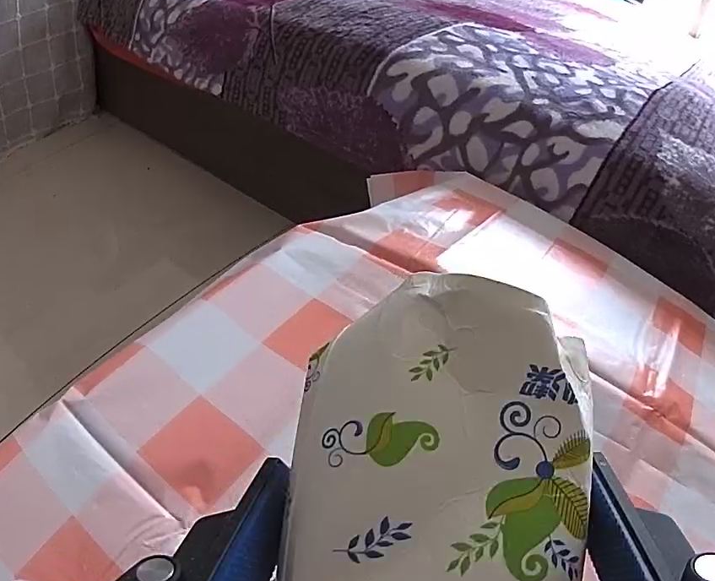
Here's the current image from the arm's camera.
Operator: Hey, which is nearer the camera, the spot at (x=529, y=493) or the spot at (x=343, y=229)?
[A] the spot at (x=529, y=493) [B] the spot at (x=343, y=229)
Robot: [A]
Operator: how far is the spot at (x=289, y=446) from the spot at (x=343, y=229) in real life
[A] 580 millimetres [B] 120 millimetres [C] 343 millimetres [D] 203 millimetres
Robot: [D]
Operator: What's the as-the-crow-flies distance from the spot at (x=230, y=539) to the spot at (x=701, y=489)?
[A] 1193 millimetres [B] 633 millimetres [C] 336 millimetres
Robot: [C]
